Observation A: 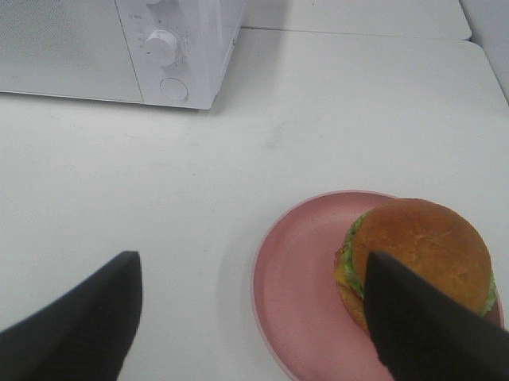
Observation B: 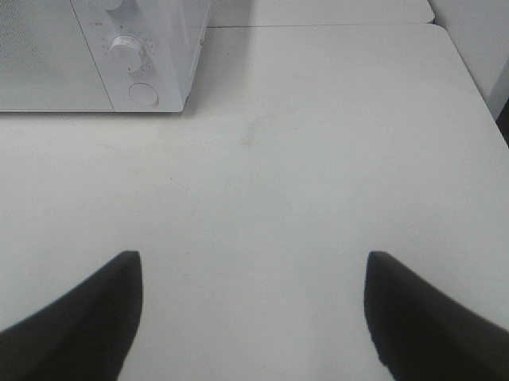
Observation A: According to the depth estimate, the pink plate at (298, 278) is 375 millimeters from the camera.
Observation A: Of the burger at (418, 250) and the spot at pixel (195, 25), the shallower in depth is the burger at (418, 250).
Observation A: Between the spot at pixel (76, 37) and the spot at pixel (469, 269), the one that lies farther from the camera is the spot at pixel (76, 37).
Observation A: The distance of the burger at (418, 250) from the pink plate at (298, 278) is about 124 millimeters.
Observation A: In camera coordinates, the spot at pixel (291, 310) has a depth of 355 millimeters.
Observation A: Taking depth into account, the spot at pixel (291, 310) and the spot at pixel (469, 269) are 151 millimeters apart.
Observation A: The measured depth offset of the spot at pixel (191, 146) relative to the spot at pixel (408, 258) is 219 millimeters.
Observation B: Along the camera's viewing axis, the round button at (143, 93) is 505 millimeters out.
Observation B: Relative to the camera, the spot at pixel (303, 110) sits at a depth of 544 millimeters.
